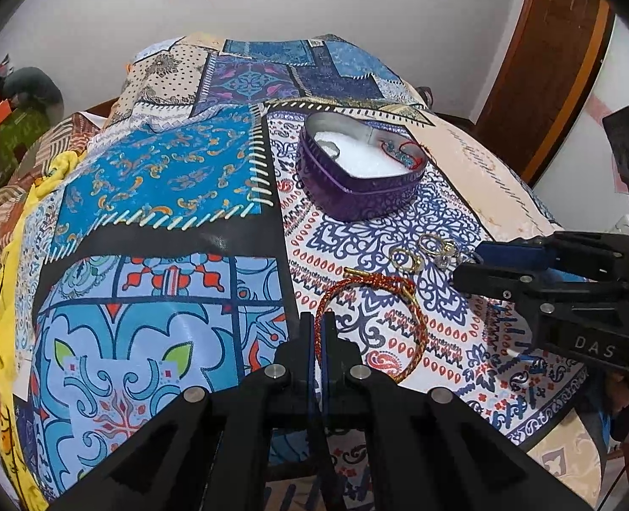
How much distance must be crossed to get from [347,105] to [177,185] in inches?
9.13

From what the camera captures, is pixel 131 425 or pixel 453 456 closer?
pixel 453 456

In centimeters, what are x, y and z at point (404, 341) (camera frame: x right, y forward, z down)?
(4.5, 12.0, 4.3)

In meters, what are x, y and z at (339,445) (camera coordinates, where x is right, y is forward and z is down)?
(0.010, 0.089, 0.081)

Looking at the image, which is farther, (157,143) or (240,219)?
(157,143)

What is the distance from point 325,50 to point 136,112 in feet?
1.805

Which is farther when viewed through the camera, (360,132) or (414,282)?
(360,132)

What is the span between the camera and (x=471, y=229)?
18.2cm

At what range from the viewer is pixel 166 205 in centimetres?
16.2

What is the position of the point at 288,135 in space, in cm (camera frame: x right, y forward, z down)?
(-2.5, 22.5, -11.2)

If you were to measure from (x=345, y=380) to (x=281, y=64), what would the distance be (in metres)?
0.696

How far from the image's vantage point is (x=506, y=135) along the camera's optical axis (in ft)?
4.573

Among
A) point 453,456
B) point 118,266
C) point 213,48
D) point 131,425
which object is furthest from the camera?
point 213,48

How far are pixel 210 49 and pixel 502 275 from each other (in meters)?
0.736

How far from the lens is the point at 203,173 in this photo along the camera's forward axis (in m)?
0.196

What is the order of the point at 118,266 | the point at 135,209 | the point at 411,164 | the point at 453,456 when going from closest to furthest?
the point at 453,456
the point at 118,266
the point at 135,209
the point at 411,164

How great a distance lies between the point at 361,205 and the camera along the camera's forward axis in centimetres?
15.8

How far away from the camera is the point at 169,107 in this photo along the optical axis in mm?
366

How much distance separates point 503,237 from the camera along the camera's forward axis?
0.616 feet

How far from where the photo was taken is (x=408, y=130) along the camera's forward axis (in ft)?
0.927

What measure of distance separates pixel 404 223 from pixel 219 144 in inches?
7.47

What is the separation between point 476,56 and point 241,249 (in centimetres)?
220.8

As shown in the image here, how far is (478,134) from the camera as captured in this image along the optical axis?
169.2cm
